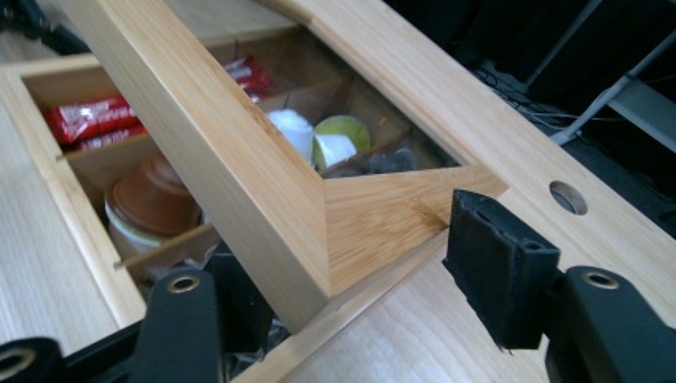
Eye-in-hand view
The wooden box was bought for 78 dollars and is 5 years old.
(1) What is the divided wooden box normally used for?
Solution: Storing and sorting small items
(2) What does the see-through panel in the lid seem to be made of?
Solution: It seems to be made of glass or clear plastic.
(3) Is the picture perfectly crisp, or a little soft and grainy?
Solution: A little soft and grainy
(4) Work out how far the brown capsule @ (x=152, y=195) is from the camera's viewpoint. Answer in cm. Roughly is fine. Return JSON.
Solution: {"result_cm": 18}
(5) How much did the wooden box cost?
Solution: 78 dollars
